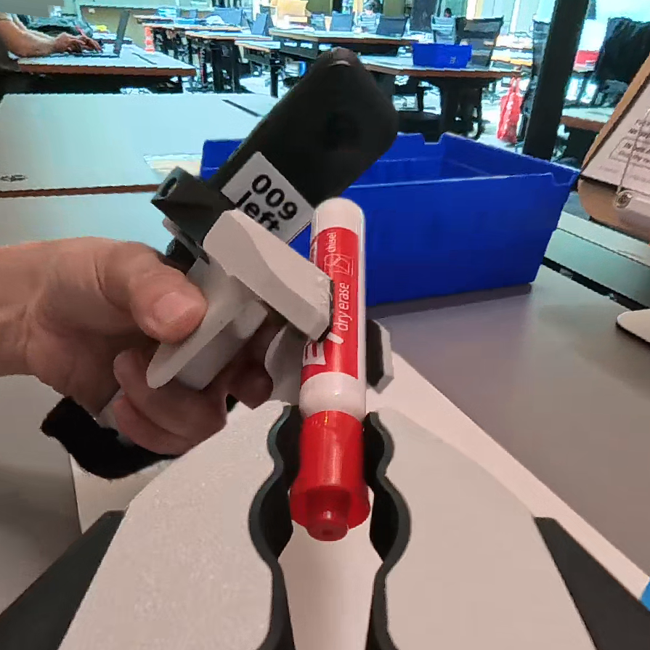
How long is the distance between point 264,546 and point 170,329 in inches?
4.02

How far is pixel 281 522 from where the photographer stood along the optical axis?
0.326 ft

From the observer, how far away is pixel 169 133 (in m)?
1.274

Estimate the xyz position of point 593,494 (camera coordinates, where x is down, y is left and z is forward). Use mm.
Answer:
(92, -143, 299)

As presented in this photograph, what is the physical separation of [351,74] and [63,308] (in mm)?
148

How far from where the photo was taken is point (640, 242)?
2.407 ft

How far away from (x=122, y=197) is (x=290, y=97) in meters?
0.607

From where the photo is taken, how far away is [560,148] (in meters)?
2.540

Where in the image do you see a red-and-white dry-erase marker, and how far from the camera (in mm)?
(343, 310), 159 mm

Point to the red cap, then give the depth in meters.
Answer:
[329,480], 0.120 meters

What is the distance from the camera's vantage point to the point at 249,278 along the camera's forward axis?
16.2 cm

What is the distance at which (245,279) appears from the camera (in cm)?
16.3

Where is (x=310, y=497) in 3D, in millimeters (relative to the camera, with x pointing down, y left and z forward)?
(38, 3, 121)

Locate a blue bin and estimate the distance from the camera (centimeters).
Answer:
[453,219], 51.1 centimeters

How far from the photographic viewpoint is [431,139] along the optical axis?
3.953 m

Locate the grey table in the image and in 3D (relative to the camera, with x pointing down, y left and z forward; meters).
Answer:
(612,393), at (0.050, -0.198, 0.403)

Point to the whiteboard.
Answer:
(564, 523)

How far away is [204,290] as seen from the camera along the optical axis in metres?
0.194
